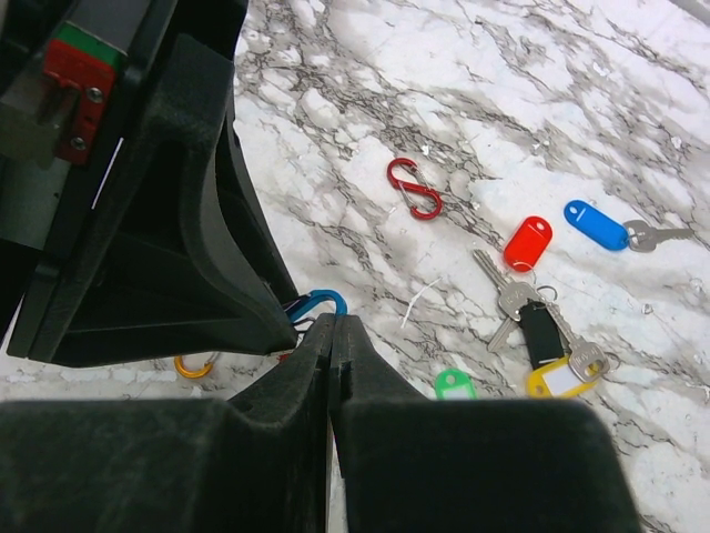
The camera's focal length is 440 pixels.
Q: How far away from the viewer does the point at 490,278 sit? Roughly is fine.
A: 28 cm.
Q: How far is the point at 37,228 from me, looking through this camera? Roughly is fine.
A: 8 cm.
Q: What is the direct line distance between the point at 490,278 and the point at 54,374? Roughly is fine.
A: 27 cm.
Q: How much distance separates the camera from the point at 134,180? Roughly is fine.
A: 7 cm.
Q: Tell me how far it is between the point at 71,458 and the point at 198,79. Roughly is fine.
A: 6 cm.
